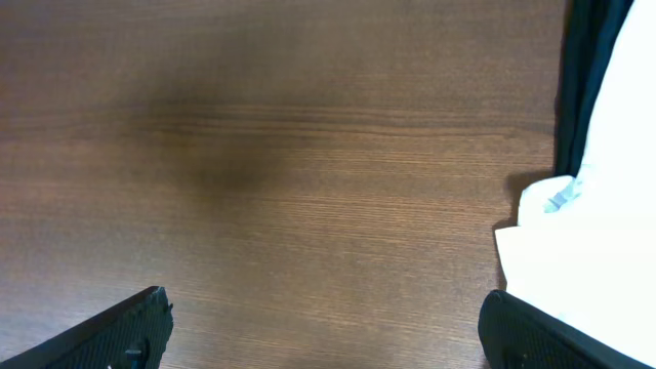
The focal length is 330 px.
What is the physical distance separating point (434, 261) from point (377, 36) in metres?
0.248

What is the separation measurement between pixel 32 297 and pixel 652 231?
584 millimetres

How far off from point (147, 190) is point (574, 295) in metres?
0.415

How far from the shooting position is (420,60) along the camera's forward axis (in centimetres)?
35.1

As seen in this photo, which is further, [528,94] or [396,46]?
[396,46]

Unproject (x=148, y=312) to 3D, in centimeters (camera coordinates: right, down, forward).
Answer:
(-4.5, 3.3, 8.4)

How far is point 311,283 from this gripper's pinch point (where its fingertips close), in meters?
0.224

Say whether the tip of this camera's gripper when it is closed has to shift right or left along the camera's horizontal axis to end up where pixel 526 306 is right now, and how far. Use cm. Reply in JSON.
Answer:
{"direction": "right", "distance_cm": 4.9}

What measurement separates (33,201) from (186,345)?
270 millimetres

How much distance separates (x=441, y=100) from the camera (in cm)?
33.4

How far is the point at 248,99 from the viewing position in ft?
1.244

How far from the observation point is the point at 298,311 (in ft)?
1.003

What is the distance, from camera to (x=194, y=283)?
33.2cm

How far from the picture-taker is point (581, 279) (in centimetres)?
25.0

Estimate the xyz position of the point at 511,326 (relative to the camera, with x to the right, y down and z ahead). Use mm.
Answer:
(45, 35, 80)

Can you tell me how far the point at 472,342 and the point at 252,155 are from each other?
0.270 metres

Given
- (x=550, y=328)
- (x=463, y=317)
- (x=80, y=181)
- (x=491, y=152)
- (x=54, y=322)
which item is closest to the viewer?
(x=550, y=328)

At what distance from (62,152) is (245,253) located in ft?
0.932

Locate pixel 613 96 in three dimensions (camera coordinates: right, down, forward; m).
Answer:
(0.247, -0.074, 0.282)

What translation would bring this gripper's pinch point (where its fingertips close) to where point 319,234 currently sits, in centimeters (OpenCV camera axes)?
(-0.5, 1.4, 22.6)

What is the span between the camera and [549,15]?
1.105 feet

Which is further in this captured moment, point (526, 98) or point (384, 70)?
point (384, 70)

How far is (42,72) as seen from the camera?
457 mm

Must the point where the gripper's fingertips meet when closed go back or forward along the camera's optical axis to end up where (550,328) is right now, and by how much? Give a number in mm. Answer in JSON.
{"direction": "back", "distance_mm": 26}

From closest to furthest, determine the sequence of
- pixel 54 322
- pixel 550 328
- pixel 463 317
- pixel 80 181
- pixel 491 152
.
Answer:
pixel 550 328 → pixel 463 317 → pixel 491 152 → pixel 54 322 → pixel 80 181

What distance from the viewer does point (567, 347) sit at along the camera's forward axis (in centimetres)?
6.3

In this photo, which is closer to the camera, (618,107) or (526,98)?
(618,107)
